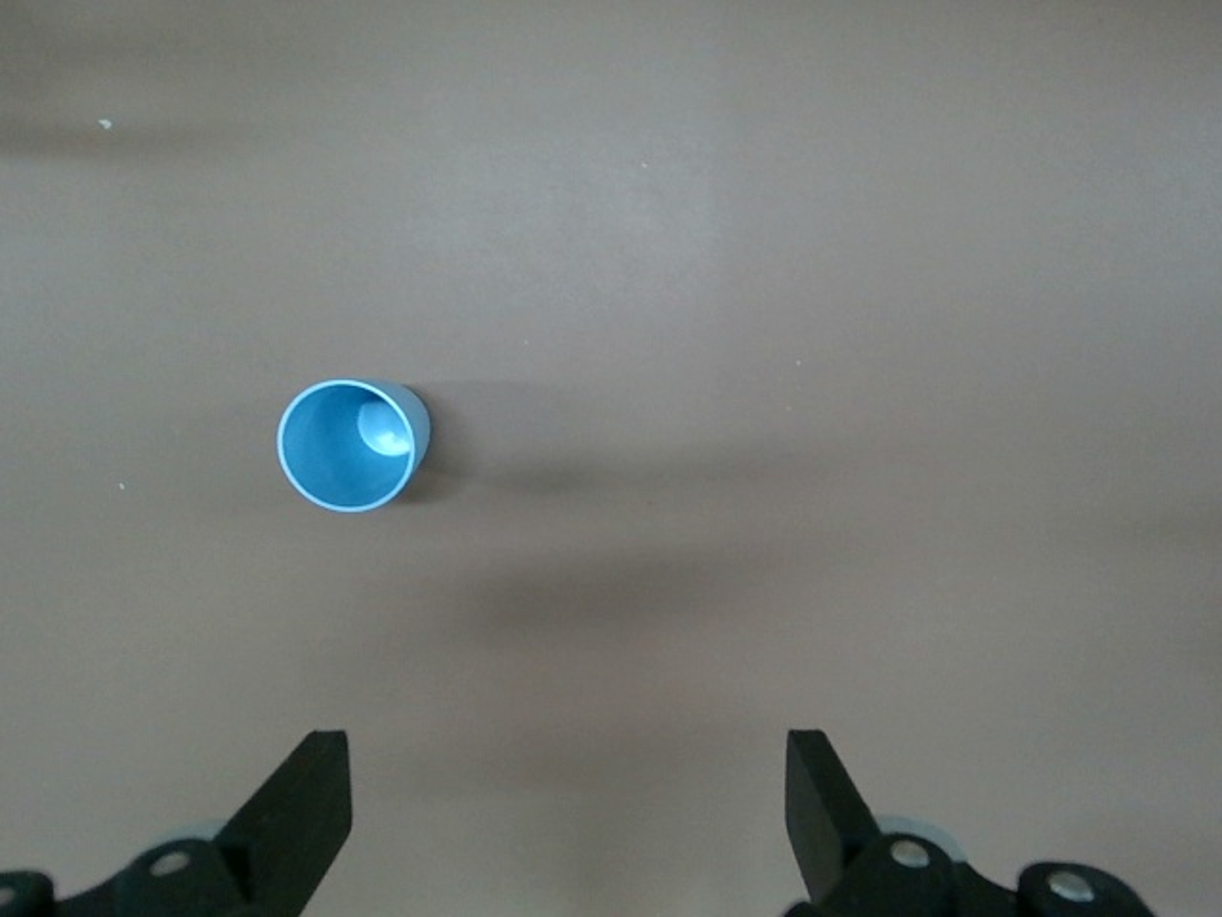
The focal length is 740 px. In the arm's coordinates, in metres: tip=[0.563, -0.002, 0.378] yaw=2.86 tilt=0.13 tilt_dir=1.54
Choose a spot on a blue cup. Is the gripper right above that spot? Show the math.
Blue cup: pixel (354, 434)
Where the gripper would land: (585, 439)
Gap right in the image ≈ -0.162 m
Gap up in the image ≈ 0.010 m
Image right, in the arm's axes = (cos(yaw), sin(yaw)) = (cos(2.86), sin(2.86)) = (-0.961, 0.278)
Image up, in the arm's axes = (-sin(yaw), cos(yaw)) = (-0.278, -0.961)
Move = gap right × image right + gap up × image up = -0.162 × (-0.961, 0.278) + 0.010 × (-0.278, -0.961) = (0.153, -0.055) m
New position = tip + move = (0.563, -0.002) + (0.153, -0.055) = (0.716, -0.057) m
Distance to move = √(0.153² + (-0.055)²) = 0.163 m
Lined up (within 0.02 m)? 0.163 ≥ 0.02, so no
